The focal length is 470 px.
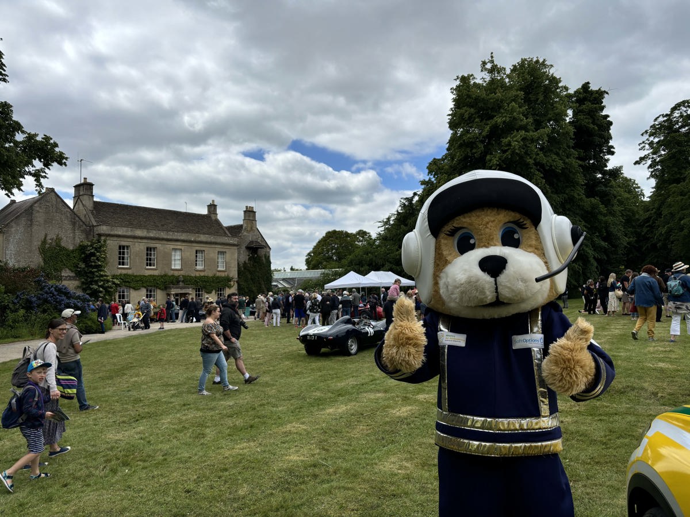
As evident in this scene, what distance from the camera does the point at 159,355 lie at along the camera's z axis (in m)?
14.4

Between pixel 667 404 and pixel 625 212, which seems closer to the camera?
pixel 667 404

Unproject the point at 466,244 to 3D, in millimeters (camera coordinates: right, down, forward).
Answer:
(640, -74, 2459)

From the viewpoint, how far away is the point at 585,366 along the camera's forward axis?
7.16ft

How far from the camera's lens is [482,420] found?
227 cm

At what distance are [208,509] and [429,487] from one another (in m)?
2.01

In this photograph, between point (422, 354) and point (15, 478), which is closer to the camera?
point (422, 354)

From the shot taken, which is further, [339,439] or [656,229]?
[656,229]

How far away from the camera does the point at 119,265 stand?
35781 mm

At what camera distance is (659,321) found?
14375mm

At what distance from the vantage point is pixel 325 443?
5.68 meters

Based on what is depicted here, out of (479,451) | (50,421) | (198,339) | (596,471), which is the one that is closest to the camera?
(479,451)

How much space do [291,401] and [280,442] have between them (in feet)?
6.93

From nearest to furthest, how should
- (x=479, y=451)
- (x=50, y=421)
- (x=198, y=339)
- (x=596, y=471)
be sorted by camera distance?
(x=479, y=451), (x=596, y=471), (x=50, y=421), (x=198, y=339)

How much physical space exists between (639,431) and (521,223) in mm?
4332

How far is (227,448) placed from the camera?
5754mm

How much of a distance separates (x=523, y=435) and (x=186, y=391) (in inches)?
325

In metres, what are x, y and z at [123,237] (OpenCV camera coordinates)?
(-17.16, -1.62, 36.19)

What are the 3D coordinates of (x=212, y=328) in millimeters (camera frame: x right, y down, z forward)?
(-2475, 1304, 8727)

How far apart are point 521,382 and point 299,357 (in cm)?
1097

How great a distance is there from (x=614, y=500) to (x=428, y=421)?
2549 mm

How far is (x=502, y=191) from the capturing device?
7.84 feet

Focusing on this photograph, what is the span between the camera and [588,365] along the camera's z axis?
2199mm
